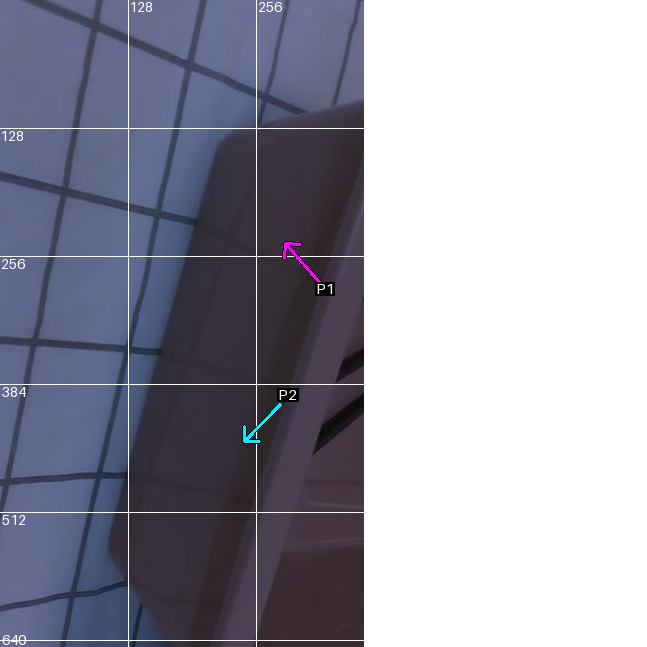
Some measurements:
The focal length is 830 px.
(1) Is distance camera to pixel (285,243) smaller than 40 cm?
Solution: yes
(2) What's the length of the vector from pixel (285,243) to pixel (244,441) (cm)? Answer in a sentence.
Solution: Pixel (244,441) lies at a distance from pixel (285,243) of about 6.0 cm.
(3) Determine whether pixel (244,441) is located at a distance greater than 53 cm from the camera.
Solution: no
